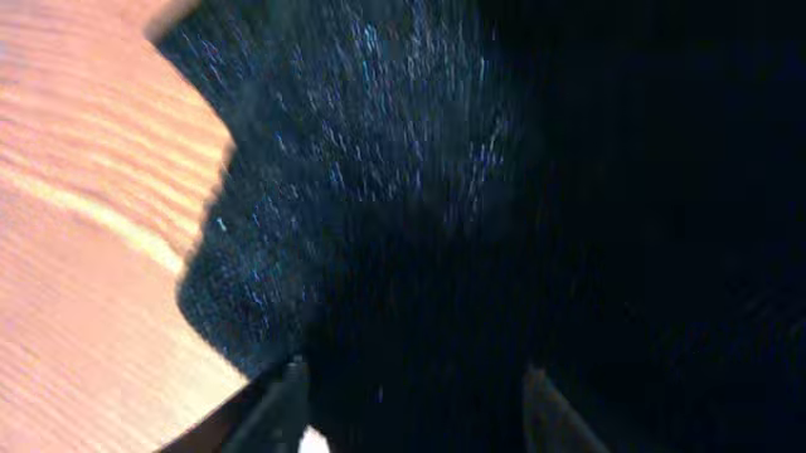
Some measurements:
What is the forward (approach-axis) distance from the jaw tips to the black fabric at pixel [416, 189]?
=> 72 mm.
